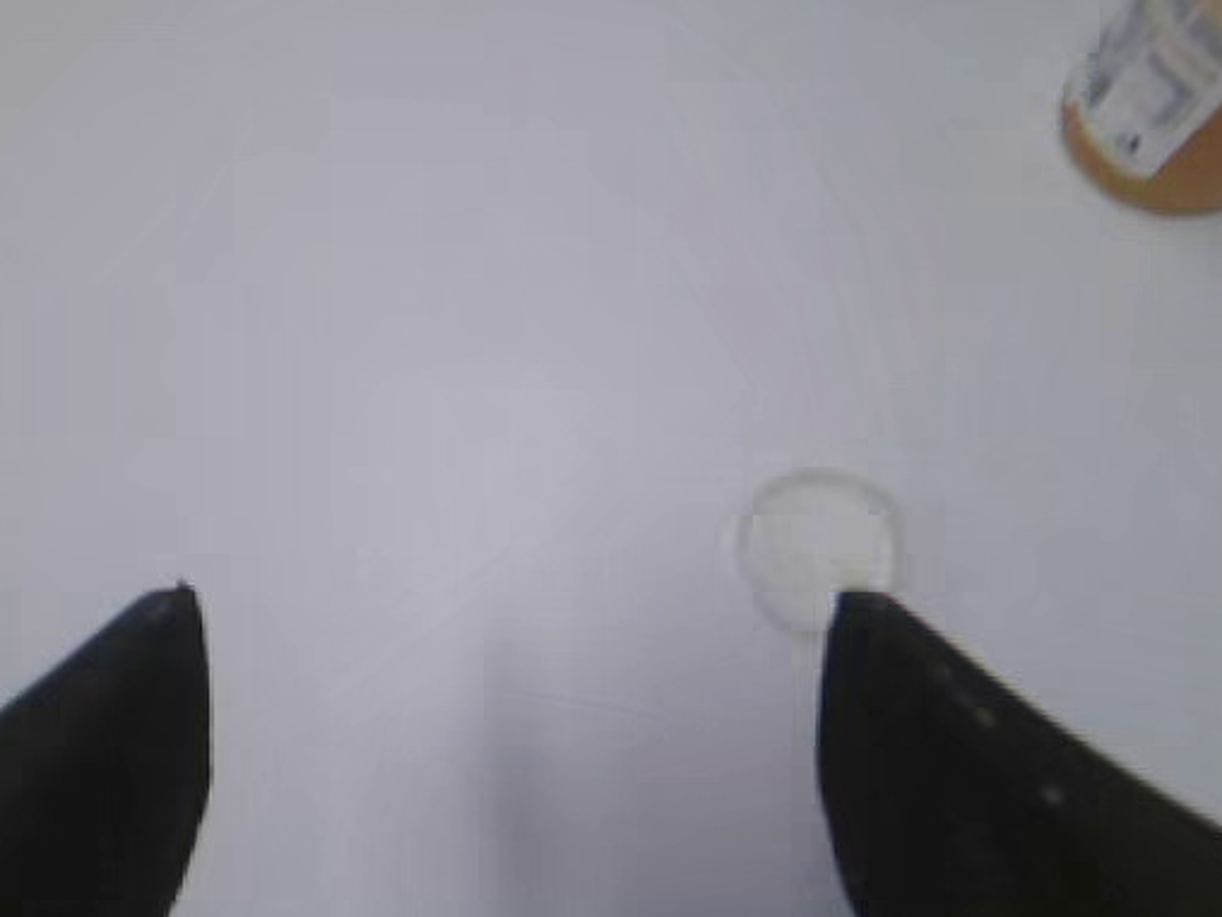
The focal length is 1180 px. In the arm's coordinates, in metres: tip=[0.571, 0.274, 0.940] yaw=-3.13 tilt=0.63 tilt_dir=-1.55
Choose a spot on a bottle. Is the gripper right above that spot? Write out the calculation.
Bottle: pixel (1160, 99)
Spot straight below the gripper: (502, 690)
Gap right in the image ~ 0.141 m
Gap up in the image ~ 0.126 m
Image right, in the arm's axes = (cos(yaw), sin(yaw)) = (cos(-3.13), sin(-3.13)) = (-1.000, -0.012)
Image up, in the arm's axes = (-sin(yaw), cos(yaw)) = (0.012, -1.000)
Move = gap right * image right + gap up * image up = 0.141 * (-1.000, -0.012) + 0.126 * (0.012, -1.000) = (-0.139, -0.128) m
Goal = tip + move = (0.571, 0.274) + (-0.139, -0.128) = (0.432, 0.146) m
Length of the move = sqrt((-0.139)**2 + (-0.128)**2) = 0.189 m
Lined up (within 0.02 m)? 0.189 >= 0.02, so no
